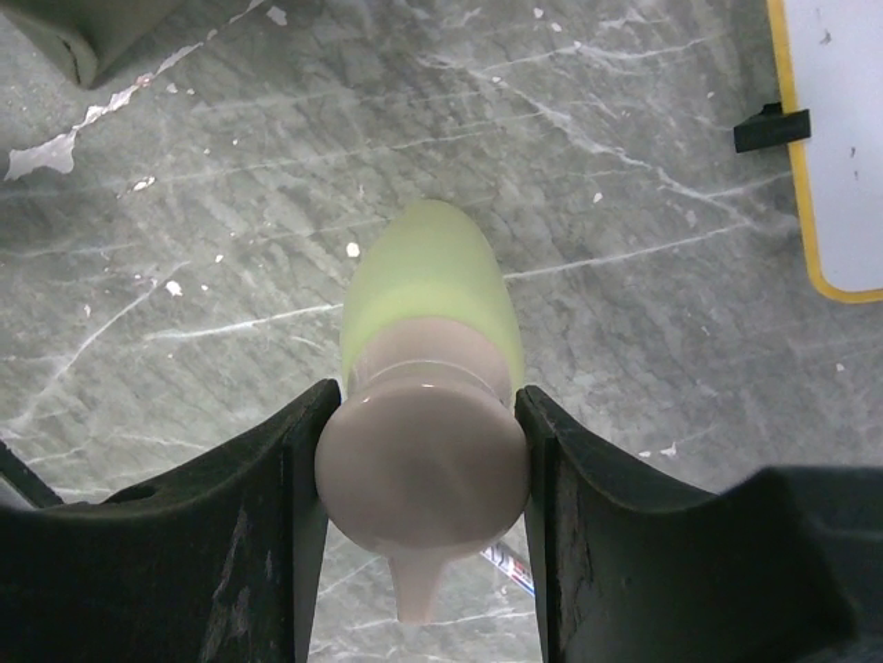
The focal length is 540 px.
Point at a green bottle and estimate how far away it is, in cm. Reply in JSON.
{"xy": [429, 270], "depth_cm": 16.4}
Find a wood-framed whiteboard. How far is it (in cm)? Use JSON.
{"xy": [835, 138], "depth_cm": 25.3}
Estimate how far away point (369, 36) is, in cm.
25.3
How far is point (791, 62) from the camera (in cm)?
24.7
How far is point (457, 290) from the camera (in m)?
0.159
